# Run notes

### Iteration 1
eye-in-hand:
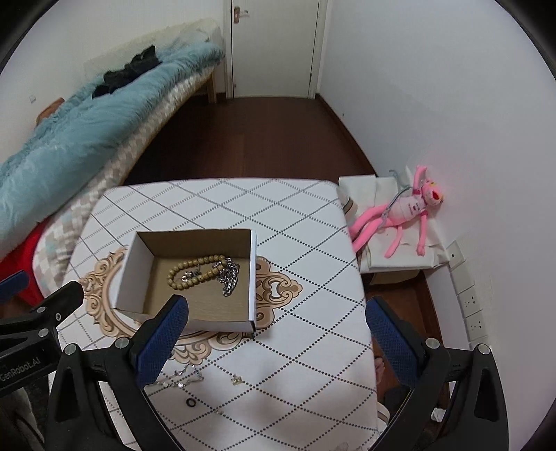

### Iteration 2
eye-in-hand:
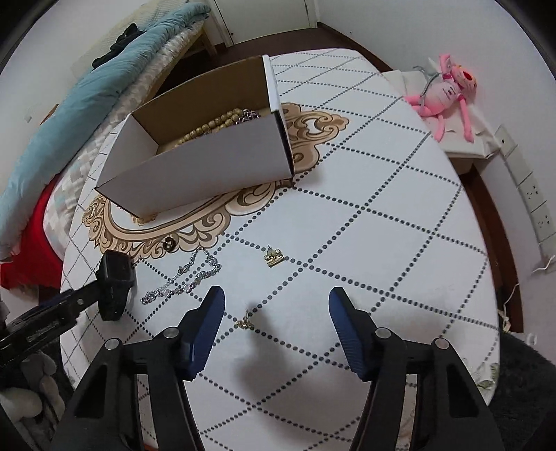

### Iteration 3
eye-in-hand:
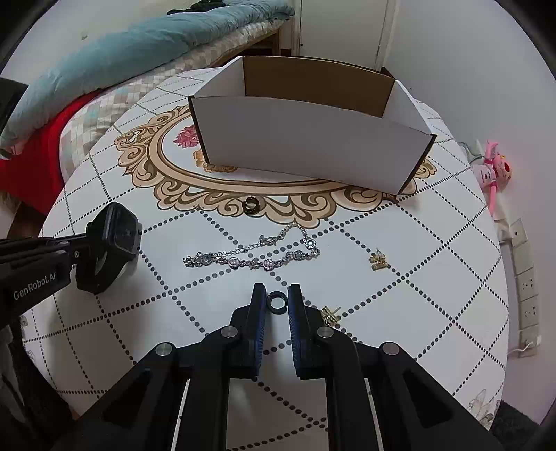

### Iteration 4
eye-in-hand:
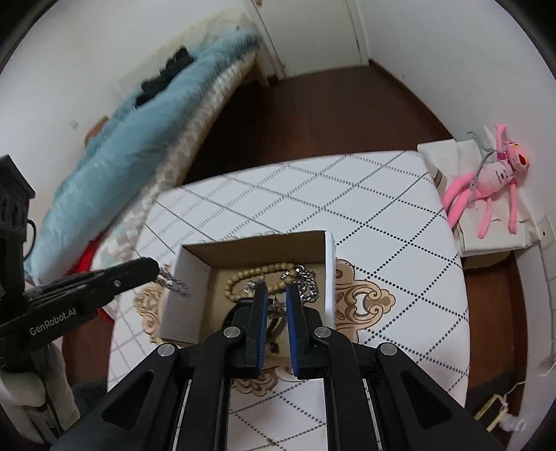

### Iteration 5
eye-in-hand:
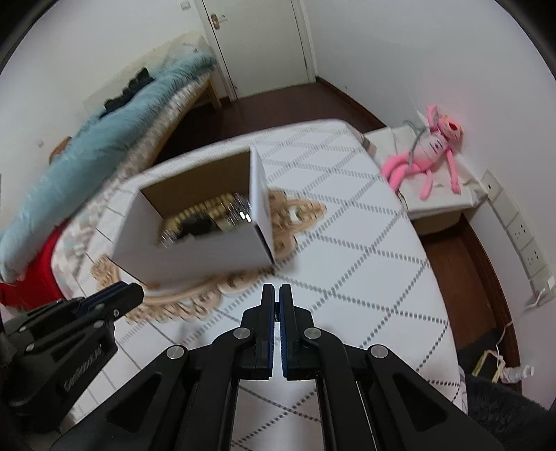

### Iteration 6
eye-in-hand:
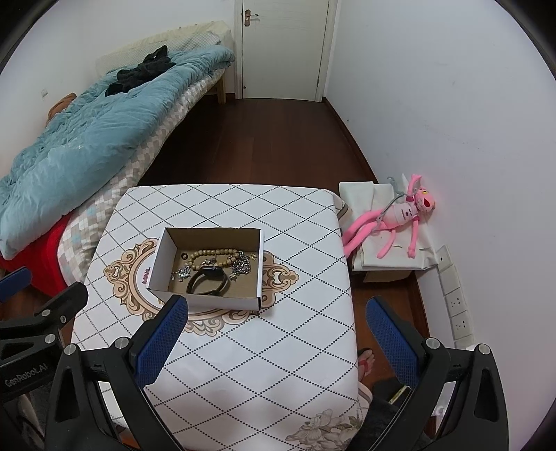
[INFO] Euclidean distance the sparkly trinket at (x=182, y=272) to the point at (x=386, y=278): 713 millimetres
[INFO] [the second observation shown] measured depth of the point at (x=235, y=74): 172 millimetres
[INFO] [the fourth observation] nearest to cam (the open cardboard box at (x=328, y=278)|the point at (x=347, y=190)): The open cardboard box at (x=328, y=278)
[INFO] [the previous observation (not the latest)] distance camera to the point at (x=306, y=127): 367 millimetres
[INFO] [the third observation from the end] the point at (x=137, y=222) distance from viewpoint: 439 millimetres
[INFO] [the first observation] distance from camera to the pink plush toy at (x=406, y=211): 644 millimetres
